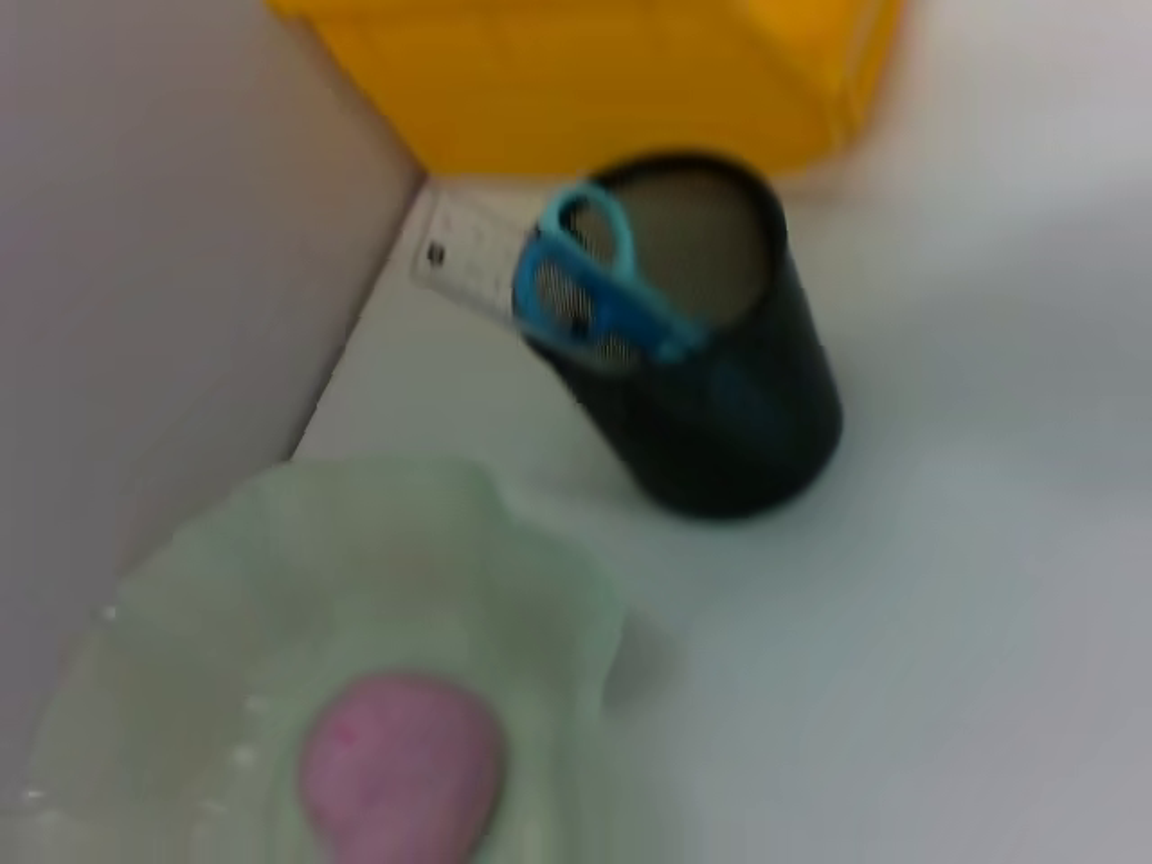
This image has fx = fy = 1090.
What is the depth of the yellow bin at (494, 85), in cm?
44.8
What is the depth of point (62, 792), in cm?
37.3
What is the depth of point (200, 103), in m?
0.414
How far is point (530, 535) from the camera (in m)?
0.346
